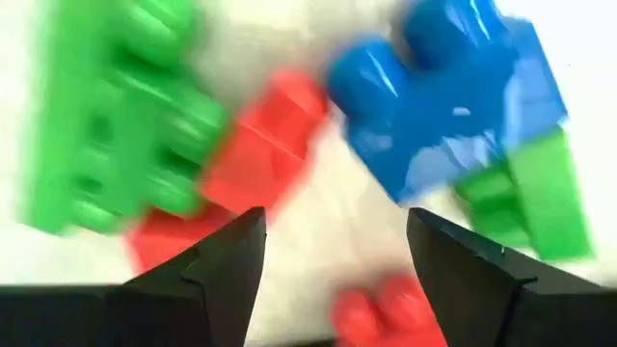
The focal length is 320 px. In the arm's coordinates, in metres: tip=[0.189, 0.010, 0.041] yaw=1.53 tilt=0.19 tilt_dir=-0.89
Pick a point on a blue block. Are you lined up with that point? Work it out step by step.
Blue block: at (453, 96)
Spot straight below the gripper: (344, 164)
Gap right in the picture ~ 0.035 m
Gap up in the picture ~ 0.042 m
Picture right, in the arm's axes = (cos(yaw), sin(yaw)) = (cos(1.53), sin(1.53)) = (0.041, 0.999)
Picture up, in the arm's axes = (-sin(yaw), cos(yaw)) = (-0.999, 0.041)
Move = gap right * picture right + gap up * picture up = 0.035 * (0.041, 0.999) + 0.042 * (-0.999, 0.041) = (-0.041, 0.037) m
Target = tip + move = (0.189, 0.010) + (-0.041, 0.037) = (0.148, 0.047) m
Distance to move = sqrt((-0.041)**2 + 0.037**2) = 0.055 m
Lined up (within 0.02 m)? 0.055 >= 0.02, so no
